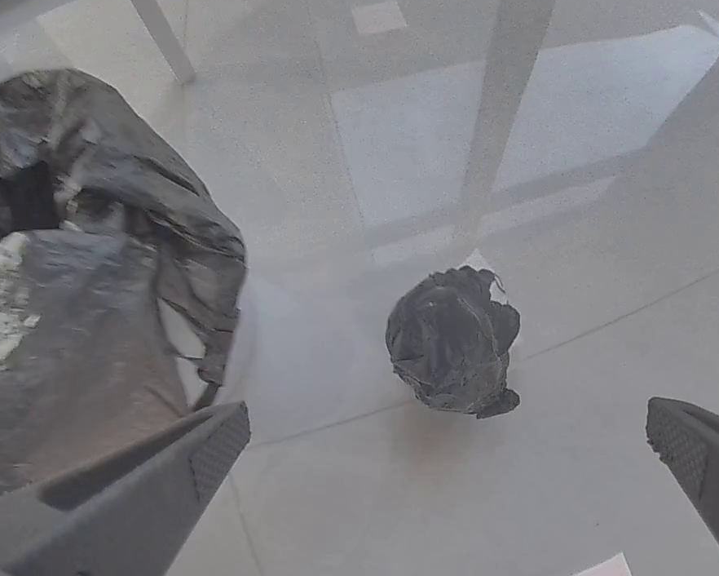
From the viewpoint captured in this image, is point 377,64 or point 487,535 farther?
point 377,64

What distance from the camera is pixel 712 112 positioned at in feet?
1.30

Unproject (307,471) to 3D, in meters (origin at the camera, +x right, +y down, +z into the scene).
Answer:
(-0.048, 0.161, 0.370)

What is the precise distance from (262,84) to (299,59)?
5.9cm

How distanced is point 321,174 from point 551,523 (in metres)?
0.40

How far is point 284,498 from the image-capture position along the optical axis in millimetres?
367

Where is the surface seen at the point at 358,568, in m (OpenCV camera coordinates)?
(-0.009, 0.242, 0.344)

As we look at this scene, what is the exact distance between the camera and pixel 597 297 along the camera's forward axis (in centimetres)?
36.8

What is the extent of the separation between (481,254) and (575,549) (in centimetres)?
28.7

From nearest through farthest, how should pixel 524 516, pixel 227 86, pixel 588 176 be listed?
pixel 524 516, pixel 588 176, pixel 227 86

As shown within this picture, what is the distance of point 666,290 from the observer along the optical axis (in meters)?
0.36

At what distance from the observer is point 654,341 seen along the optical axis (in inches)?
13.76

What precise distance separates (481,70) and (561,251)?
24.6 centimetres

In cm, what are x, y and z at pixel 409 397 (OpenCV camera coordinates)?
(4.2, 9.7, 37.3)

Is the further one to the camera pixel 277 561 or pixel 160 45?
pixel 160 45

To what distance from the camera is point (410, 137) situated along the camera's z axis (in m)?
0.44

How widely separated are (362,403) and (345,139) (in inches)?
10.69

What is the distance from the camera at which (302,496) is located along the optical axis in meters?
0.37

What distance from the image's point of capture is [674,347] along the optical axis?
1.129 ft

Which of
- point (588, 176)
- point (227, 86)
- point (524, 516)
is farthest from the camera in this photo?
point (227, 86)

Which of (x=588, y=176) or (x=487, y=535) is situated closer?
(x=487, y=535)

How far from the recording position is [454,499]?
0.35 meters

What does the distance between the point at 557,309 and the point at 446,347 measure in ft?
0.66
